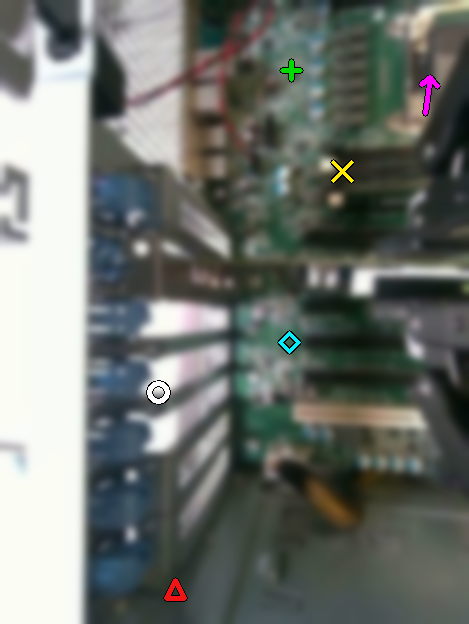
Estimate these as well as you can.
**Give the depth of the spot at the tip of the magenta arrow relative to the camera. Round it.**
22 cm

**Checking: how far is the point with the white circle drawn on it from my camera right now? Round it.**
13 cm

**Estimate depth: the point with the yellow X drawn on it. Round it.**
22 cm

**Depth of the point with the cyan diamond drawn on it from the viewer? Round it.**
23 cm

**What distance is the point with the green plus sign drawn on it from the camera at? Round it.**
23 cm

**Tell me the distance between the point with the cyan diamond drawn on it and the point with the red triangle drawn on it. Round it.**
14 cm

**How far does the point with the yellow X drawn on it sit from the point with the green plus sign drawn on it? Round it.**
8 cm

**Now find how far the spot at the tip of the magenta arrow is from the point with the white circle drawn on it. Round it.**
23 cm

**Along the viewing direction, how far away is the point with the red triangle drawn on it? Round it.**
13 cm

